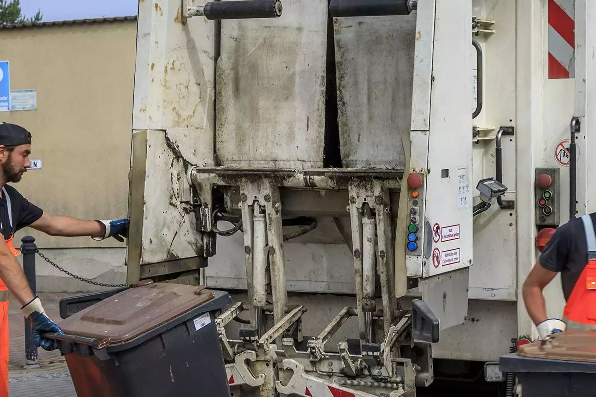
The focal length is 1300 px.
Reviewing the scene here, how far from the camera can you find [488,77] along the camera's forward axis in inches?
247

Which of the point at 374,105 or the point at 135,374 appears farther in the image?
the point at 374,105

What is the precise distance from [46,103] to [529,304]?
11.2 metres

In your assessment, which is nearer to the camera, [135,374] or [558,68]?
[135,374]

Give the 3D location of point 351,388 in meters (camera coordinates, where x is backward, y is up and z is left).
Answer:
(-5.67, -0.84, -0.23)

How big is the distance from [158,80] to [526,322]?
2116 millimetres

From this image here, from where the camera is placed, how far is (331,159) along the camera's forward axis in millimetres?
6384

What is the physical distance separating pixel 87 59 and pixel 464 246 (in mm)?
9764

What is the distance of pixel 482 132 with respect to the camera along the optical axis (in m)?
6.18

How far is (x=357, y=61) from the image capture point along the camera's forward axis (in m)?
6.22

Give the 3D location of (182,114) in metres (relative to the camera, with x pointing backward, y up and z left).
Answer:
(-6.36, 0.40, 0.56)

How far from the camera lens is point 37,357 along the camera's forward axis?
1046 cm

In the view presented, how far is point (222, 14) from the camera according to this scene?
20.8 ft

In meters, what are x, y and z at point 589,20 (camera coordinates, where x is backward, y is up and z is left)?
(-6.19, 0.85, -1.39)

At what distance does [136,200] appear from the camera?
20.1 ft

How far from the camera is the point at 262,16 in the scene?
6290 mm

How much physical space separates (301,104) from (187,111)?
1.82ft

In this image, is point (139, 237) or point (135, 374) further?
point (139, 237)

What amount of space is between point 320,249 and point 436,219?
117cm

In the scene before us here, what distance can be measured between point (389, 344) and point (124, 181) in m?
9.55

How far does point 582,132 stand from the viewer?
6170 mm
